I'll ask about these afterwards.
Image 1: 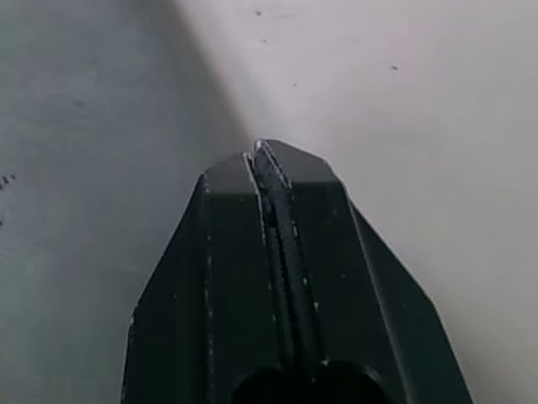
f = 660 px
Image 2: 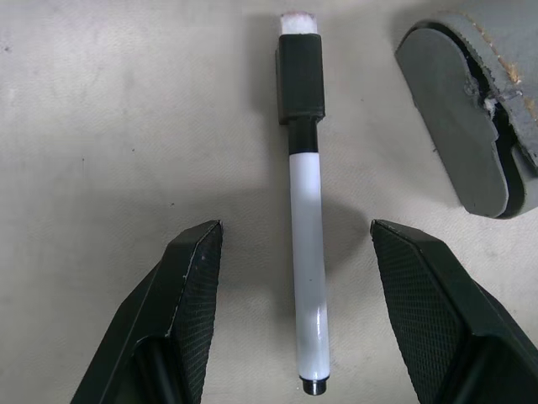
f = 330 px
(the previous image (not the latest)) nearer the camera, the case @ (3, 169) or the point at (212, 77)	case @ (3, 169)
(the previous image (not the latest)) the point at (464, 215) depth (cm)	13.3
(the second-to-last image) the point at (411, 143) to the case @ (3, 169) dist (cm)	8.1
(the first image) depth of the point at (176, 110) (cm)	12.0
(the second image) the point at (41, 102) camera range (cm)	10.0
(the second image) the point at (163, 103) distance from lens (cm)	10.3
